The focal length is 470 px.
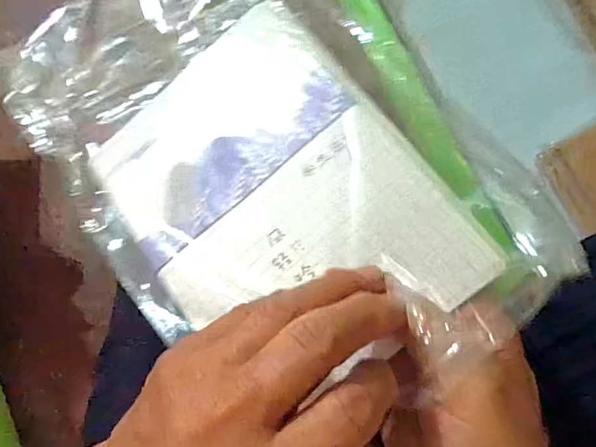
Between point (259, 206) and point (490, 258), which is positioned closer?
point (490, 258)

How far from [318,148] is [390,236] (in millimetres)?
58

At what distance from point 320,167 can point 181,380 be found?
0.410 feet

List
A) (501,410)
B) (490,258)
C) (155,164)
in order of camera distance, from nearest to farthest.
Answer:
(501,410)
(490,258)
(155,164)

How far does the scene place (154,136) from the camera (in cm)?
28.1

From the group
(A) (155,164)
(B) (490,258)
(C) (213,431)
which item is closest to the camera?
(C) (213,431)

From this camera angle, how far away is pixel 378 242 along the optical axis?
0.223 metres

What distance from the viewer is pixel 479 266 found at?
0.211 meters

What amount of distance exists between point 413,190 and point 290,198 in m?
0.060

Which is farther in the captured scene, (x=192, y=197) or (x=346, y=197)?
(x=192, y=197)

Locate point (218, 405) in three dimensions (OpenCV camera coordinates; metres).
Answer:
(-0.025, 0.057, 0.144)

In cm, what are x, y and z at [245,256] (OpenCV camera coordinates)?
(-2.7, 1.8, 24.1)

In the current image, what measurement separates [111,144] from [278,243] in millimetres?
128

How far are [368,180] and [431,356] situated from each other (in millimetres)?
87

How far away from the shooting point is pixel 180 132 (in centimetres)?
27.4

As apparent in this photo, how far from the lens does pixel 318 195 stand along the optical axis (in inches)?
9.25

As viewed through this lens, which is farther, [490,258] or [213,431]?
[490,258]

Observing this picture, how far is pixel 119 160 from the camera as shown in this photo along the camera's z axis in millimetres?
280

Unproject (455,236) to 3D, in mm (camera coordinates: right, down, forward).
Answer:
(71, 6, 216)

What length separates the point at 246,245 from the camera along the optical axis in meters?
0.242

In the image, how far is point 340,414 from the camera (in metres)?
0.148

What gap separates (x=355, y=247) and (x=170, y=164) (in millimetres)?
119

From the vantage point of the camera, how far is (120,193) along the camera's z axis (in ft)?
0.897
